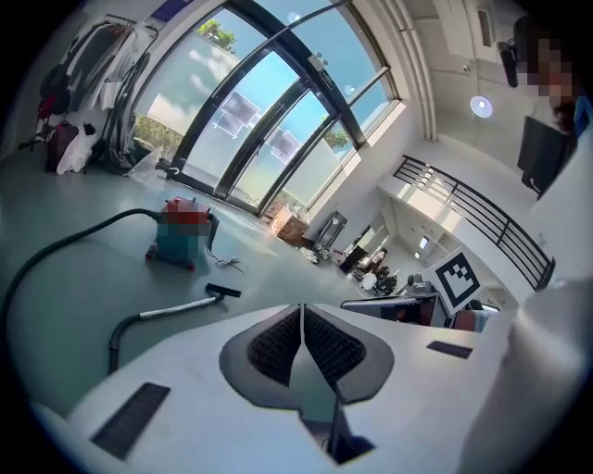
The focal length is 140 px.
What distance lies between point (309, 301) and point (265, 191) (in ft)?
6.329

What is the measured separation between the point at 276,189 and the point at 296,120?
1199mm

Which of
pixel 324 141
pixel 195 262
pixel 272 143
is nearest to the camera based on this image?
pixel 195 262

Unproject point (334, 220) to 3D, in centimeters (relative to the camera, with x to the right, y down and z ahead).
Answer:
(80.2, -34.0, 309.1)

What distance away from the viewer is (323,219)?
3.117m

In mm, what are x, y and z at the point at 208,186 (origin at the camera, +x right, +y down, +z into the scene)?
(-1369, -749, 1843)

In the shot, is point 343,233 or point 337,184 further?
point 343,233

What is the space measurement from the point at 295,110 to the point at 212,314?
265.0 cm

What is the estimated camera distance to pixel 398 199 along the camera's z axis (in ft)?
9.543

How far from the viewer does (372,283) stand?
4146mm

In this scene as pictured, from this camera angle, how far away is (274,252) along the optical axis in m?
1.990

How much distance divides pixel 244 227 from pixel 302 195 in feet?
4.773

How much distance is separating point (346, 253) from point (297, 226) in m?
2.762

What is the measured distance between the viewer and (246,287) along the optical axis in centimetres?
111.1

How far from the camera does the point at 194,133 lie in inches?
50.98

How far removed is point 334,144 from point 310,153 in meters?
0.548

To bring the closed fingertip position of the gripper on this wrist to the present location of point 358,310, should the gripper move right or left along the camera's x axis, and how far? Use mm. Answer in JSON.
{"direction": "right", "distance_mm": 65}

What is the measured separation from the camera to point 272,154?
80.24 inches

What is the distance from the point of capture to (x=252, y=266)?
4.621 ft

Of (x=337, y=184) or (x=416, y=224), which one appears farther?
(x=416, y=224)

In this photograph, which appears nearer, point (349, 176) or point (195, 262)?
point (195, 262)

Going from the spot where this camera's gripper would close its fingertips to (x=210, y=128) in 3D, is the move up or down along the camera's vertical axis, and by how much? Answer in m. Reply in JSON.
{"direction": "up", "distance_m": 1.469}

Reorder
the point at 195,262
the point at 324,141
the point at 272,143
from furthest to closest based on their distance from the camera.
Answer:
the point at 324,141 → the point at 272,143 → the point at 195,262

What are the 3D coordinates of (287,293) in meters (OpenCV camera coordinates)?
(-0.124, 0.618, 1.415)

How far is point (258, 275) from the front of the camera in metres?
1.349

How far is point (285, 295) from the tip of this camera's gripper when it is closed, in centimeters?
138.7

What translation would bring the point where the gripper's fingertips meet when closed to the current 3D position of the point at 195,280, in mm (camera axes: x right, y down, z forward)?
(-739, 258, 715)
